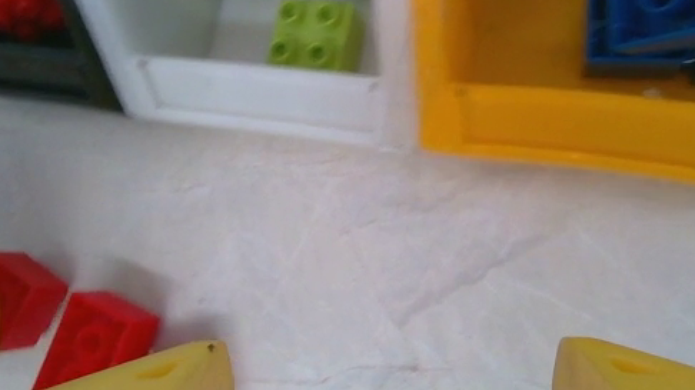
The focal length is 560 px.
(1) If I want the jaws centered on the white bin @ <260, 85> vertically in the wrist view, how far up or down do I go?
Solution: 7 millimetres up
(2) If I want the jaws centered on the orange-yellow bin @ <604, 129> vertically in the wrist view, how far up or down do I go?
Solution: 5 millimetres up
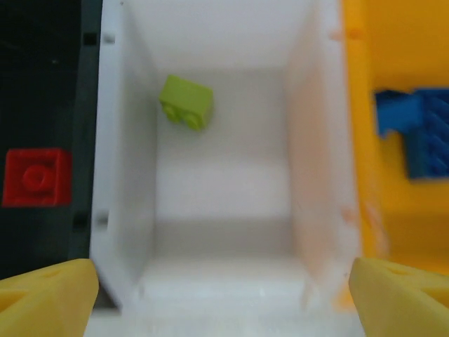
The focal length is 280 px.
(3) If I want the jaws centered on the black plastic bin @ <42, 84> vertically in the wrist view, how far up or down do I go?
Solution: 38 millimetres up
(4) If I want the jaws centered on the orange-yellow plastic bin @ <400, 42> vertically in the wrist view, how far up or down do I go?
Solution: 69 millimetres up
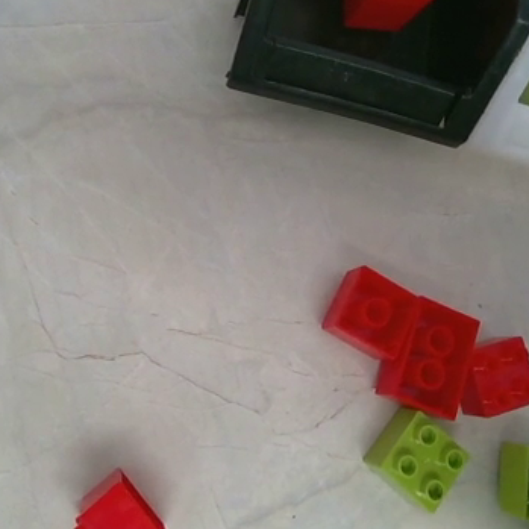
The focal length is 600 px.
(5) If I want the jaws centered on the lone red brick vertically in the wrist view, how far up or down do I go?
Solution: 127 millimetres down
